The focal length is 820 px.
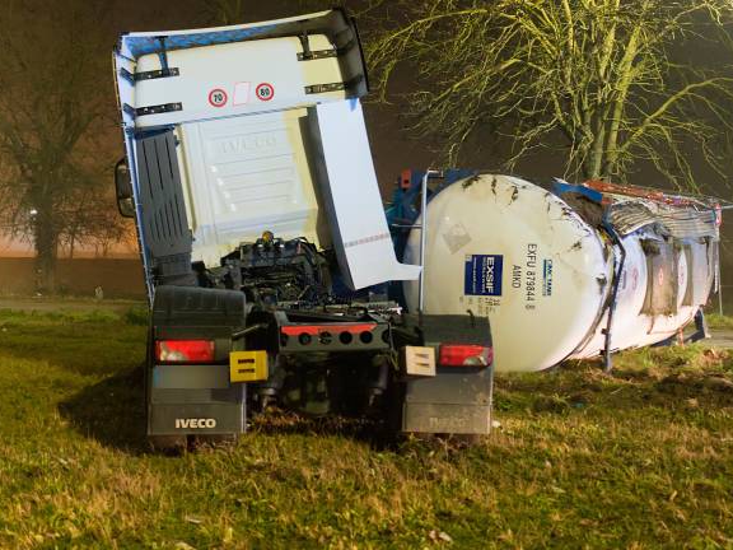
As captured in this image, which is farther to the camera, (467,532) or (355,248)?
(355,248)

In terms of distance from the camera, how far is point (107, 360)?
10.7 meters

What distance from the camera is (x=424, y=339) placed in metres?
5.17

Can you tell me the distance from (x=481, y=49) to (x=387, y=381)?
1002 cm

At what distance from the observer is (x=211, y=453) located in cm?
523

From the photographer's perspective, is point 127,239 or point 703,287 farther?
point 127,239

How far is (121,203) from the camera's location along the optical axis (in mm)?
7150

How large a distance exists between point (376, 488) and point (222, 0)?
1747 cm

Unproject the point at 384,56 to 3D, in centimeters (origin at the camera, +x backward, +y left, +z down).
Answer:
(-1426, -32, -380)

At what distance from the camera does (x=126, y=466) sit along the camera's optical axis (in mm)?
5081

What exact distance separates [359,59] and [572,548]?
4.78m

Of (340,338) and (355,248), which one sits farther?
(355,248)

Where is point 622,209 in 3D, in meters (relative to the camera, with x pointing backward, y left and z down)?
(-8.91, -2.82, -0.72)

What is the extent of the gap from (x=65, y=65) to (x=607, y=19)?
64.3 feet

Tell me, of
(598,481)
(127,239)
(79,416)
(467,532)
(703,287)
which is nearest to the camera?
(467,532)

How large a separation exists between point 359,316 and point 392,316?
0.38 metres

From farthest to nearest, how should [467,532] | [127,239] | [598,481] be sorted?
[127,239] > [598,481] > [467,532]

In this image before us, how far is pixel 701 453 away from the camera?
5416 millimetres

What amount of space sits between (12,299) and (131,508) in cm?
2423

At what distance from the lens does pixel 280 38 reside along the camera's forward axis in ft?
24.2

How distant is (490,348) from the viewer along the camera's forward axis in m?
5.15

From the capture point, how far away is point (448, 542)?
3.80 m

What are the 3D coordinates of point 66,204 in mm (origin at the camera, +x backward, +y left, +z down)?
(-27675, 9955, -2349)
